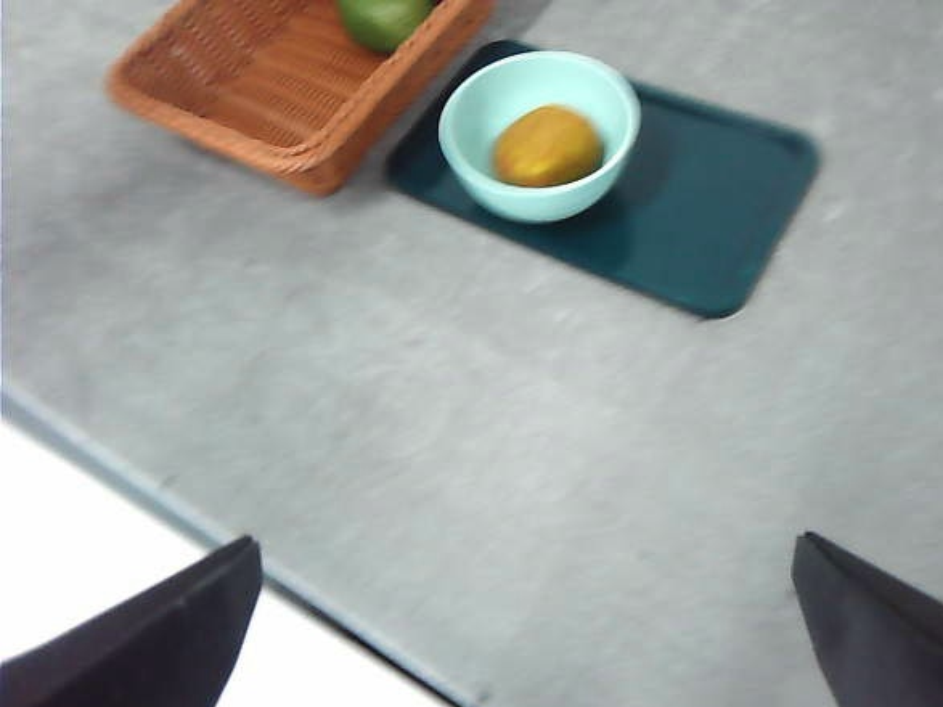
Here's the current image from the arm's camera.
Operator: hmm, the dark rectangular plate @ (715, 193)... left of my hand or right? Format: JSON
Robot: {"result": "right"}
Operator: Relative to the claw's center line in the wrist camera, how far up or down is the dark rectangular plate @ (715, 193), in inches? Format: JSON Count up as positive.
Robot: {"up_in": 0.6}
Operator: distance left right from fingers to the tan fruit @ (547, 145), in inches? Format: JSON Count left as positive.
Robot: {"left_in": -0.5}
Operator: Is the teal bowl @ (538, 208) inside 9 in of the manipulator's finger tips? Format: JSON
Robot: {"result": false}
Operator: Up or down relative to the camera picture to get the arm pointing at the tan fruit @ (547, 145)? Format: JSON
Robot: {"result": "up"}
